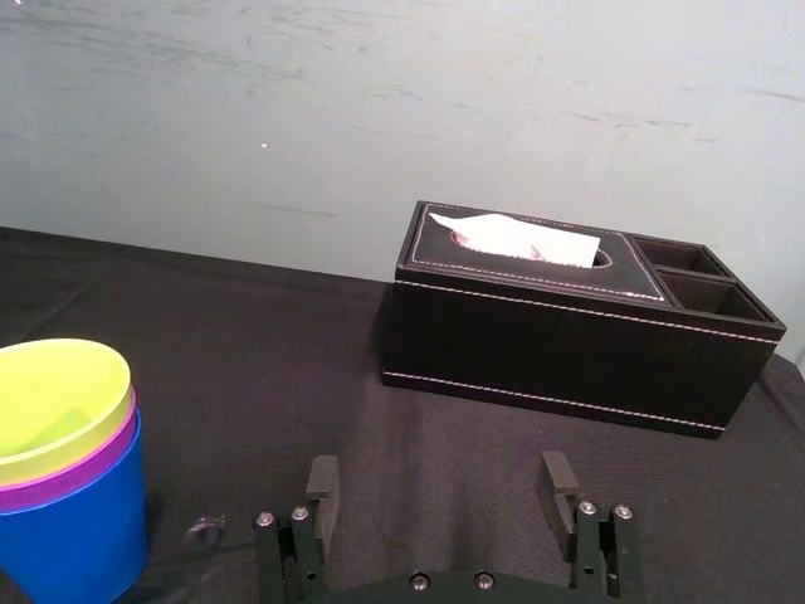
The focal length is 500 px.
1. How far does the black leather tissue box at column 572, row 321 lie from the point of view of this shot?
~30.8 cm
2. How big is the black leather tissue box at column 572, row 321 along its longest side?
~23.9 cm
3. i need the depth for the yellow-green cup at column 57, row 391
~19.8 cm
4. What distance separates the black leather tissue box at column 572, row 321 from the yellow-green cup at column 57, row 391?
~26.9 cm
